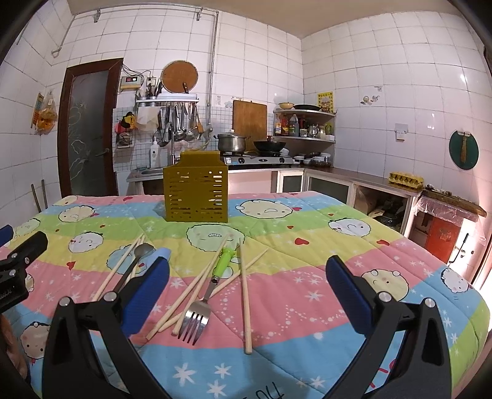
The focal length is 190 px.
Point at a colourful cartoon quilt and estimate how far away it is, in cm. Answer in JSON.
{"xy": [304, 338], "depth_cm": 14.5}
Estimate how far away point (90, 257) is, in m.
0.24
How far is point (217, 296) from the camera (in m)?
0.21
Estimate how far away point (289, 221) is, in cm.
42.5
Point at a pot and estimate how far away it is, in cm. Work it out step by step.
Location: (229, 143)
Edge pixels: (218, 142), (245, 144)
Size in pixels = sqrt((245 - 218)^2 + (144 - 142)^2) = 27 px
Physical size: about 23.4 cm
Distance from the camera = focal length * physical size / size in pixels = 190 * 23.4 / 27 = 164.7 cm
